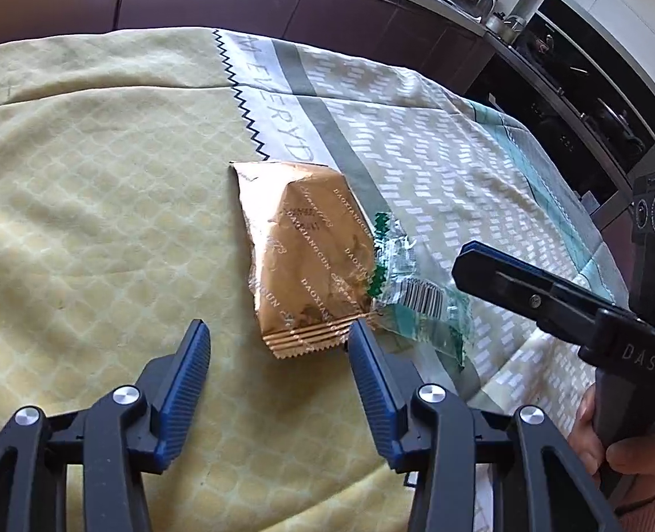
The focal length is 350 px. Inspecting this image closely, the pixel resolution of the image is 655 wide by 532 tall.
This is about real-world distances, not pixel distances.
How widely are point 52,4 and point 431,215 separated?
497 mm

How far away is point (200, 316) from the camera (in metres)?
0.128

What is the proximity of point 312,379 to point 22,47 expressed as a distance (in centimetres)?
28.8

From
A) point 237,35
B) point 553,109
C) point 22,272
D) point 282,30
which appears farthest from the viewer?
point 553,109

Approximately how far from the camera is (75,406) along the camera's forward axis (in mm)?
88

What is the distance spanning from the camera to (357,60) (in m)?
0.302

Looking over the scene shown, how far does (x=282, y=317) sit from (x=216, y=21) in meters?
0.550

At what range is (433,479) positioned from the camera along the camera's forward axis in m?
0.057

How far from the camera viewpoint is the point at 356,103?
10.85 inches

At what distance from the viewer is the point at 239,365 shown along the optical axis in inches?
4.97

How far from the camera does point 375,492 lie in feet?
0.402

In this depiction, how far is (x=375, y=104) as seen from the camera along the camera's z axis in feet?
0.951

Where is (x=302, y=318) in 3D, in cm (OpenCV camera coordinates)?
(-0.9, 2.0, 13.5)

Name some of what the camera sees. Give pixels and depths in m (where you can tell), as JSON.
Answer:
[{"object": "crumpled clear-and-green wrapper", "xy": [413, 295]}, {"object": "flat gold-brown snack wrapper", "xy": [310, 252], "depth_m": 0.152}, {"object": "yellow cloth", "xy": [19, 224], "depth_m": 0.102}]

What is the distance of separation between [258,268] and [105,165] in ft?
0.297

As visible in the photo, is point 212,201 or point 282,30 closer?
point 212,201

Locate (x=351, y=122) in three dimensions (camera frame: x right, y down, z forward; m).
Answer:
(0.021, -0.109, 0.255)

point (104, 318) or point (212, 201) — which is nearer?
point (104, 318)
